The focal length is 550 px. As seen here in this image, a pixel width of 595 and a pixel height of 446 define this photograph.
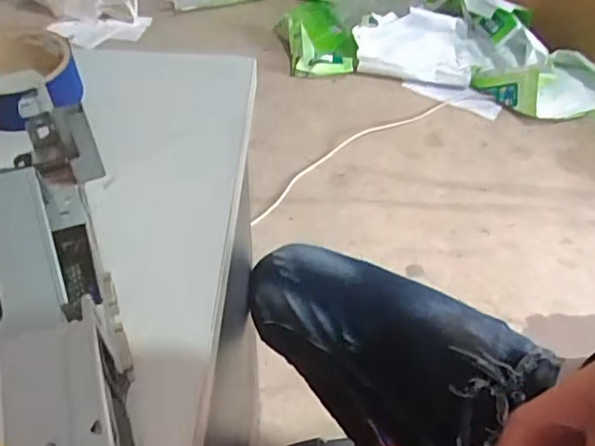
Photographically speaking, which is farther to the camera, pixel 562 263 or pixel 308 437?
pixel 562 263

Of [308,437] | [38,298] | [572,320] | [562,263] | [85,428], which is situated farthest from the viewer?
[562,263]

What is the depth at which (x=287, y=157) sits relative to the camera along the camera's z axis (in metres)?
1.549

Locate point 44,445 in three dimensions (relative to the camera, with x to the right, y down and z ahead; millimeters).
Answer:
(-90, 79, 188)

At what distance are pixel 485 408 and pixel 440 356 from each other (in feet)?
0.201

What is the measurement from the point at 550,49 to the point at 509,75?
0.196 m

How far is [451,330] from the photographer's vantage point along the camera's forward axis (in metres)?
0.534

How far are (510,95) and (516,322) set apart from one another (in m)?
0.844

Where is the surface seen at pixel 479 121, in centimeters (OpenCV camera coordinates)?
(54.7, -30.0, 171.3)

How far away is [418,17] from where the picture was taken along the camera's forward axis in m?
1.943

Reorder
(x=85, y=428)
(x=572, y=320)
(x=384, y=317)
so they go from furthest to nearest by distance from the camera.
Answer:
(x=572, y=320), (x=384, y=317), (x=85, y=428)

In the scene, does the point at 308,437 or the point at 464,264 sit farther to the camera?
the point at 464,264

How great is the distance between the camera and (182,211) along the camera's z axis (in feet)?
1.490

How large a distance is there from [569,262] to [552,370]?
0.968m

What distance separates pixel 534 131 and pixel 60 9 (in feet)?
5.419

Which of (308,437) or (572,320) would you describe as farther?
(572,320)

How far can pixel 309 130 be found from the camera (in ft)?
5.303

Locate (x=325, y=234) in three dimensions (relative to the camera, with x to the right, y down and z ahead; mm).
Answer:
(68, 31, 1377)

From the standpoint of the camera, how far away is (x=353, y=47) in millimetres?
1821

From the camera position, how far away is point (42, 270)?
0.269 metres

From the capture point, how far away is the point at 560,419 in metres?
0.304

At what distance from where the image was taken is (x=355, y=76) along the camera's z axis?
178.3cm

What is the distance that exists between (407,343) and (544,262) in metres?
0.954
